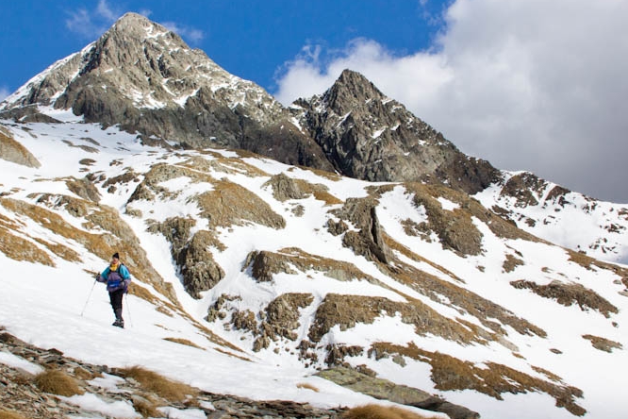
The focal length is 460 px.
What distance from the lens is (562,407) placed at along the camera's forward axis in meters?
46.8

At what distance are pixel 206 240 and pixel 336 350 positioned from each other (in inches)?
1088

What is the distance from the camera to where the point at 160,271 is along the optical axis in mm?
59663

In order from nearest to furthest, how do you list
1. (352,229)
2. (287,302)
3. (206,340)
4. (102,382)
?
(102,382)
(206,340)
(287,302)
(352,229)

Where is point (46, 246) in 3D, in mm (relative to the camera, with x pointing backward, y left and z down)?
(-38896, 23733, 3364)

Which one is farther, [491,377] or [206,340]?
[491,377]

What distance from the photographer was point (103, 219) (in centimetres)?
6094

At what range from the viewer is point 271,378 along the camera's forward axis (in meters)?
15.5

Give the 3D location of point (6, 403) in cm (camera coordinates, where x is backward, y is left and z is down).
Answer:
(-636, 454, 286)

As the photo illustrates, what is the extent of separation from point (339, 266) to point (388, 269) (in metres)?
13.2

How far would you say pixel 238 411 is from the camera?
33.4 feet

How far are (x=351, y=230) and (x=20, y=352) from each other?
230ft

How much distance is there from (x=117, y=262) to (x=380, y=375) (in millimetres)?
29183

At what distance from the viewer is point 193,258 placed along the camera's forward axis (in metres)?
61.6

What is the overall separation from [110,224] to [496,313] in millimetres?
62123

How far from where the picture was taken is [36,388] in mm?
7527

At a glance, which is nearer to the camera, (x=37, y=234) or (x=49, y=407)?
(x=49, y=407)

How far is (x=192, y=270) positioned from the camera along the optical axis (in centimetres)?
5958

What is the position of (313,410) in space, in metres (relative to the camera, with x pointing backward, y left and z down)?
(-11.90, 0.04, 5.22)

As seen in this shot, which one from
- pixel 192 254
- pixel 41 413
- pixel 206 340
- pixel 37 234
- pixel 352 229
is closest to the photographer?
pixel 41 413

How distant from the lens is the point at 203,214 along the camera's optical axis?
69.9 metres

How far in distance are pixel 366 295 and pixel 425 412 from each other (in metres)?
41.9

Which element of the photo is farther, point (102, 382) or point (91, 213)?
point (91, 213)
